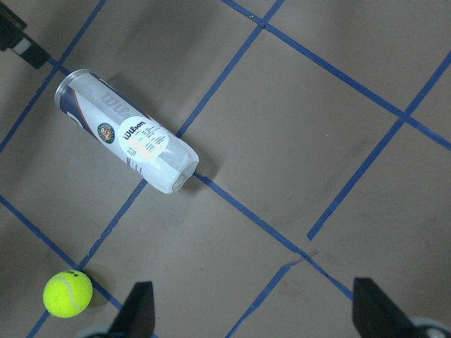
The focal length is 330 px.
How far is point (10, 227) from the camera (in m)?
0.537
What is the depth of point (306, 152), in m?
0.468
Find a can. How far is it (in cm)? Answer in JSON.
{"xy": [135, 137], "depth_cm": 42.9}
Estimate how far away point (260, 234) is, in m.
0.473
